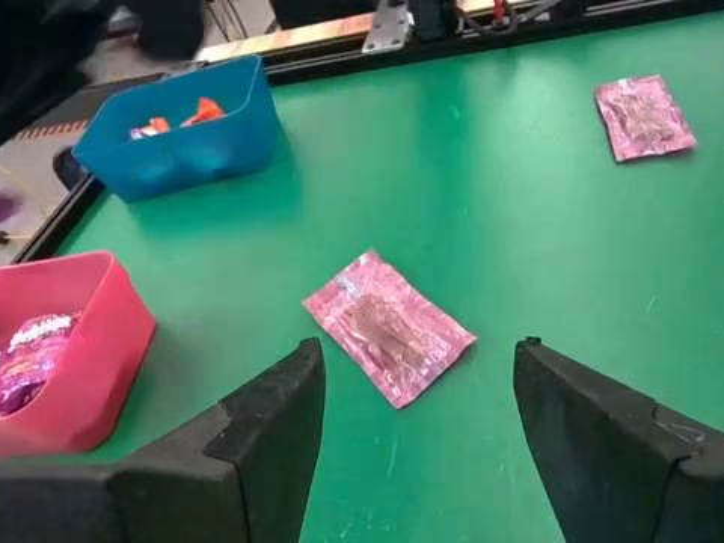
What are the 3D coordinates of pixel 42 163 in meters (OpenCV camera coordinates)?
(-1.755, -0.593, 2.725)

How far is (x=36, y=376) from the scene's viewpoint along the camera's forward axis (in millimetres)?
343

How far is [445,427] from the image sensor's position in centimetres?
26.2

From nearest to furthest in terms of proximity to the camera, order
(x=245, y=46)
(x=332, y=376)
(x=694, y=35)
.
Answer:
(x=332, y=376) < (x=694, y=35) < (x=245, y=46)

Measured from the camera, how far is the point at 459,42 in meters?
0.53

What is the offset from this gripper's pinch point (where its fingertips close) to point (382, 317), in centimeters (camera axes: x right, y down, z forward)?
(0.0, 1.0, 21.0)

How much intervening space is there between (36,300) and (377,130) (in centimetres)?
32.7

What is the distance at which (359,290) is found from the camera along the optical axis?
338 millimetres

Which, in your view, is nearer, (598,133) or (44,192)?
(598,133)

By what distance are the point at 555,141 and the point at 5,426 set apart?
1.390ft

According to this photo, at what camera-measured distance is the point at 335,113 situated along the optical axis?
522mm

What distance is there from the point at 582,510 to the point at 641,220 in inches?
11.54

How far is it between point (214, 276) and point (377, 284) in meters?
0.14

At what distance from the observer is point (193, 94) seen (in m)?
0.55

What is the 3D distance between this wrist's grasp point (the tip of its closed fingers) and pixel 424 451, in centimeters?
16.7

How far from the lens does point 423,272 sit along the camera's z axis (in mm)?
341

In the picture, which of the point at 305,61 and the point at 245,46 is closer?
the point at 305,61

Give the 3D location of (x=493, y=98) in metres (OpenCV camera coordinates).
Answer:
(0.126, -0.164, 0.462)

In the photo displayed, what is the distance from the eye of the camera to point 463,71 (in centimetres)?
51.1

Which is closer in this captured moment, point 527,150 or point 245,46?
point 527,150

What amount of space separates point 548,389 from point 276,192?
1.298 feet

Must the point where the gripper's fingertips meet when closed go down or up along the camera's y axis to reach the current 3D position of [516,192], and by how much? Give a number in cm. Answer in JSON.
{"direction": "up", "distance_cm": 8.0}

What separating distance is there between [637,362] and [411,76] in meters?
0.39

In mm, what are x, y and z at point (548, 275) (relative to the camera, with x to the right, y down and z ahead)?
(120, 2, 310)

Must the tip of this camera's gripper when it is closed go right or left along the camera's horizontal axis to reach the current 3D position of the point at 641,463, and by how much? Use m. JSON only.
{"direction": "right", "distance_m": 0.023}

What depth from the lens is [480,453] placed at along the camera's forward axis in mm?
248

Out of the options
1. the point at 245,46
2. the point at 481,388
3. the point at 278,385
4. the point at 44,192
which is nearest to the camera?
the point at 278,385
